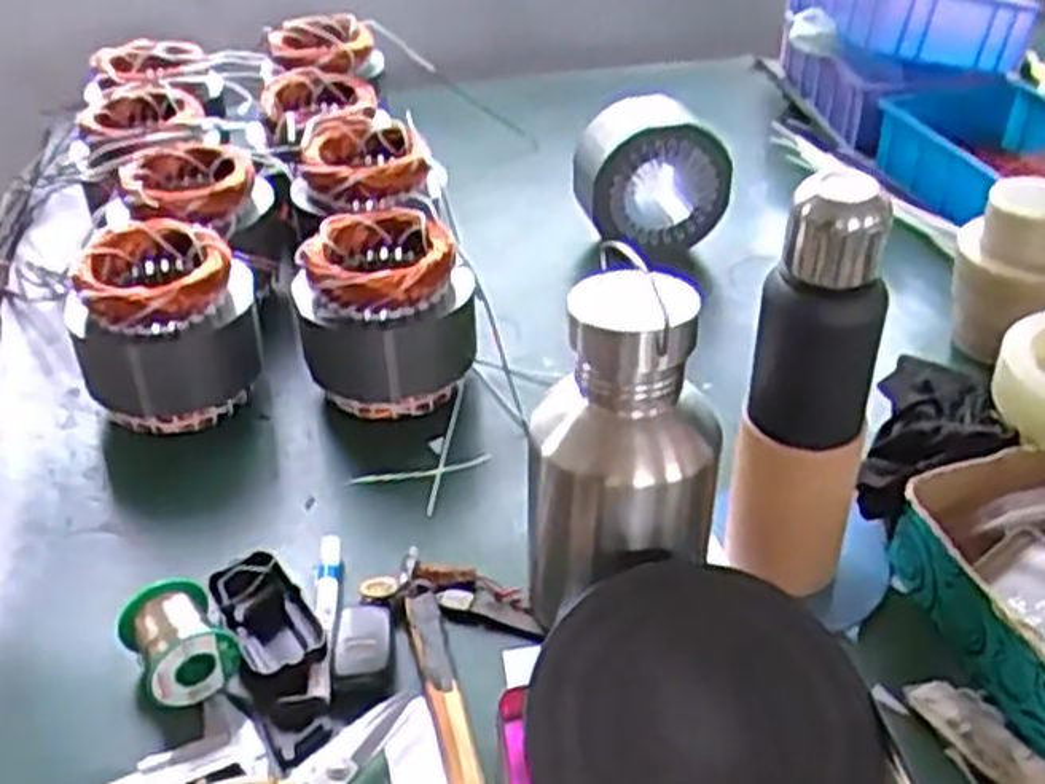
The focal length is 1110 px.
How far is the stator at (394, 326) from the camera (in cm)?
98.1
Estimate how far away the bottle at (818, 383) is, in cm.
73.0
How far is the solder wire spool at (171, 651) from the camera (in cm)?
72.9
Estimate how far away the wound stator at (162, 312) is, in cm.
97.2
